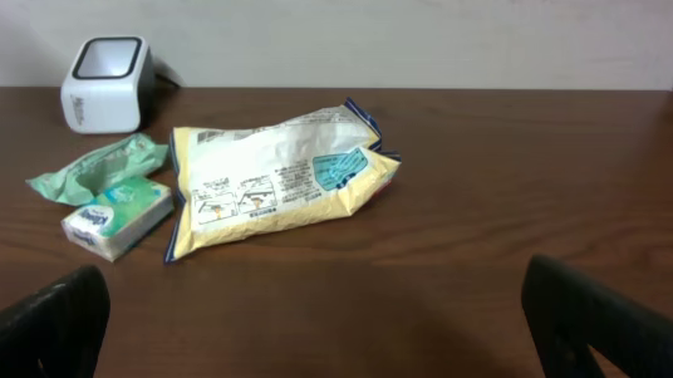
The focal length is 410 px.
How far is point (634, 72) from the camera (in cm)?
57.9
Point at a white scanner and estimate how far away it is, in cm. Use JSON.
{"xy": [108, 84], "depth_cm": 46.4}
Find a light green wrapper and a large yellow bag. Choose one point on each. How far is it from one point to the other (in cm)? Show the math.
Light green wrapper: at (128, 158), depth ≈ 39.3 cm
Large yellow bag: at (284, 176), depth ≈ 33.2 cm
Offset in the image plane ≈ 15.5 cm
Depth offset = 39.3 − 33.2 = 6.1 cm
Distance = √(offset in the image plane² + depth offset²) = √(15.5² + 6.1²) = 16.7 cm
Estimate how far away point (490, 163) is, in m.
0.429
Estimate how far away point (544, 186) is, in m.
0.394
